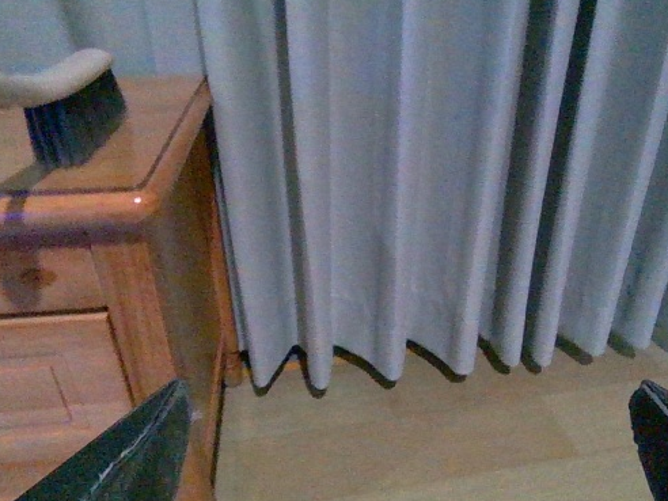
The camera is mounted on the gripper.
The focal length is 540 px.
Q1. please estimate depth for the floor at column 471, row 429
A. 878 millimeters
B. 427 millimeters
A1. A

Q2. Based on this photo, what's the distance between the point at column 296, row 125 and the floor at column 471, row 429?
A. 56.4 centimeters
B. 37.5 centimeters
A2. A

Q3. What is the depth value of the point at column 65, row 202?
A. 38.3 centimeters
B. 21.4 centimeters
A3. A

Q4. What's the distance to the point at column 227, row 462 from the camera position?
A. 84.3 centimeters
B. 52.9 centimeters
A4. A

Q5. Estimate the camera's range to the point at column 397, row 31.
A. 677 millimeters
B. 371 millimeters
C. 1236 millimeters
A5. A

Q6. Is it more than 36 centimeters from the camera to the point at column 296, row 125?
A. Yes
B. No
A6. A

